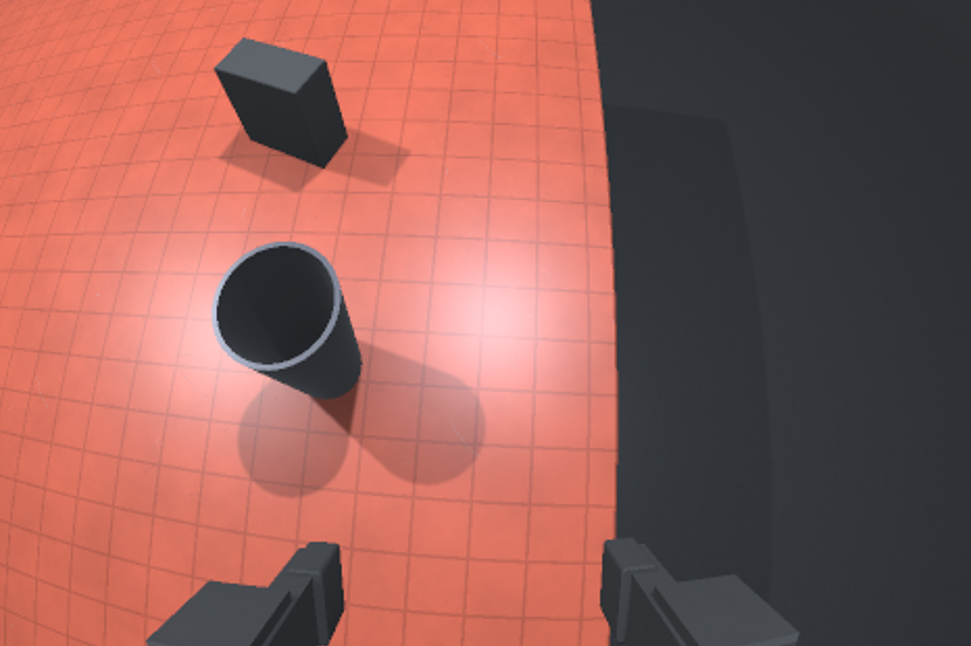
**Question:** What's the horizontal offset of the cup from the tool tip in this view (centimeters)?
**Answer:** Left: 11.7 cm.

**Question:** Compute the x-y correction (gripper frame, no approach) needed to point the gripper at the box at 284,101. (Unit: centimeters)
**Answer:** Left: 13.2 cm, up: 22.8 cm.

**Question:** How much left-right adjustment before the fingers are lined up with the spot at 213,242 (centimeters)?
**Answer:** Left: 20.5 cm.

